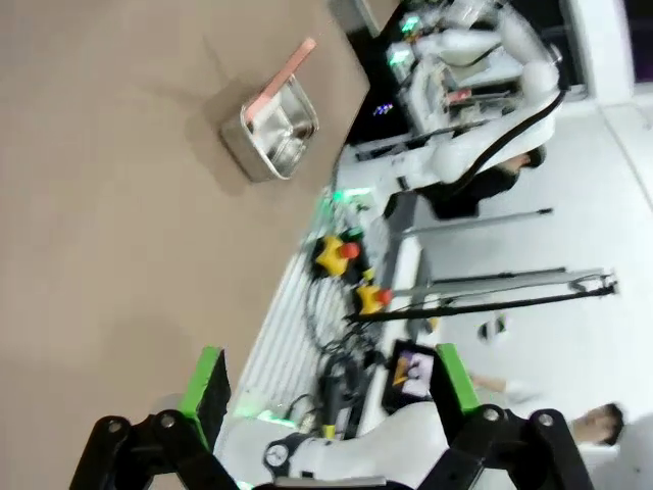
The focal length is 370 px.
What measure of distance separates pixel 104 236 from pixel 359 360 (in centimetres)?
80.6

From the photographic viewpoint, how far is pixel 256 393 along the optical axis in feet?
2.244

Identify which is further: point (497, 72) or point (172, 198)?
point (497, 72)

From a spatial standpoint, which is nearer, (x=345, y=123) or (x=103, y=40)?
(x=103, y=40)

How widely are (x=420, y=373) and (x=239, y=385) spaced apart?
63.6cm

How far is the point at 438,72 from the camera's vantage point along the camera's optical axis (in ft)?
8.403

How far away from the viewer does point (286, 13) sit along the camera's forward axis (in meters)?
0.695

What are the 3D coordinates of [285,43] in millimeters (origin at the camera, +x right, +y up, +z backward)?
(-81, 424, -674)

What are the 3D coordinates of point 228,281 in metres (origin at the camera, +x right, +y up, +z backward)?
(-0.129, -0.040, -0.483)

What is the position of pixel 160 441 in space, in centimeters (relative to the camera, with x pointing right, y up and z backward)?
(-4.5, -5.2, -8.5)

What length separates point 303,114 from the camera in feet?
2.036

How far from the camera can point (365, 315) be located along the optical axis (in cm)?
90.7

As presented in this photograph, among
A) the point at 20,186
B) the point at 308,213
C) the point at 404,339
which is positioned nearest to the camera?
the point at 20,186

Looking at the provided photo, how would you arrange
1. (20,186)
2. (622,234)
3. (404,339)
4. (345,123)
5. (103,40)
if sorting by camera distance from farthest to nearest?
(622,234)
(404,339)
(345,123)
(103,40)
(20,186)

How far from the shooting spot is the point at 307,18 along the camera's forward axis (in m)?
0.774

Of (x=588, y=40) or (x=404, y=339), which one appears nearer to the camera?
(x=404, y=339)

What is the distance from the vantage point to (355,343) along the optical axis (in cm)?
100.0

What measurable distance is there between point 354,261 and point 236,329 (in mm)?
612

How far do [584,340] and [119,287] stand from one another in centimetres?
268.8

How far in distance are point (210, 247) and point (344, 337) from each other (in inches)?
23.82

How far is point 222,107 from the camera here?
510 millimetres

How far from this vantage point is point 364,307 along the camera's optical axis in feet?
3.412

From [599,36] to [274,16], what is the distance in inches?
175.08
